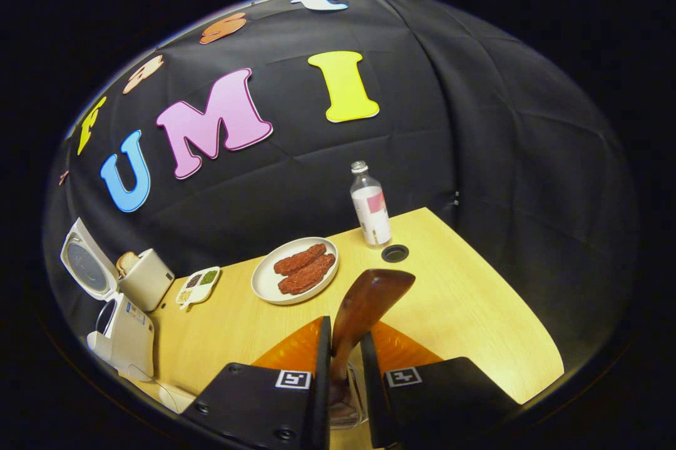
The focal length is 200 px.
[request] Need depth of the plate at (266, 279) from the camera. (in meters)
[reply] 0.430 m
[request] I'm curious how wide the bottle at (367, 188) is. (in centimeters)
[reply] 6.1 cm
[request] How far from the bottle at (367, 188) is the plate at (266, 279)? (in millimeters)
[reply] 316 mm
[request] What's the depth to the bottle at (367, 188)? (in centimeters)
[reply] 36.8 cm
